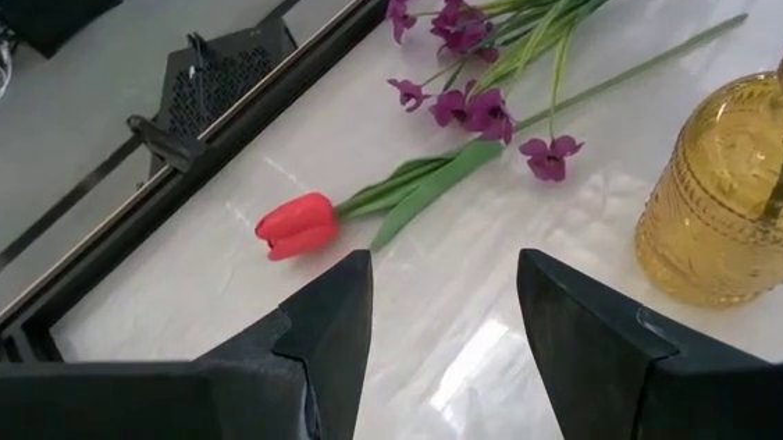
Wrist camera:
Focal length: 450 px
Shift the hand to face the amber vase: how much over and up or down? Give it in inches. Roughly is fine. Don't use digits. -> right by four inches, then up by zero inches
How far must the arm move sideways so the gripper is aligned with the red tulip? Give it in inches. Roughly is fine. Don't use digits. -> left by three inches
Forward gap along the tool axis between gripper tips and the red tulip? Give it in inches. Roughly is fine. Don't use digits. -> six inches
